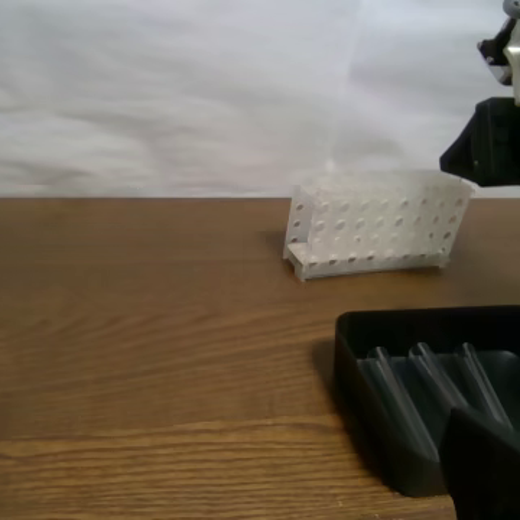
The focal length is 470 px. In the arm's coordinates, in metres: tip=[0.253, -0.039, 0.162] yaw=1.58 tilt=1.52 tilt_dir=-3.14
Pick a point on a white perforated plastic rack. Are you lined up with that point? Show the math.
White perforated plastic rack: pixel (379, 223)
Spot straight below the gripper: below the image
Error right in the image ≈ 0.168 m
Error up in the image ≈ 0.369 m
Image right, in the arm's axes = (cos(yaw), sin(yaw)) = (cos(1.58), sin(1.58)) = (-0.009, 1.000)
Image up, in the arm's axes = (-sin(yaw), cos(yaw)) = (-1.000, -0.009)
Move = error right · image right + error up · image up = 0.168 · (-0.009, 1.000) + 0.369 · (-1.000, -0.009) = (-0.371, 0.165) m
New position = tip + move = (0.253, -0.039) + (-0.371, 0.165) = (-0.118, 0.126) m
Length of the move = √((-0.371)² + 0.165²) = 0.406 m
Lined up (within 0.02 m)? 0.406 ≥ 0.02, so no
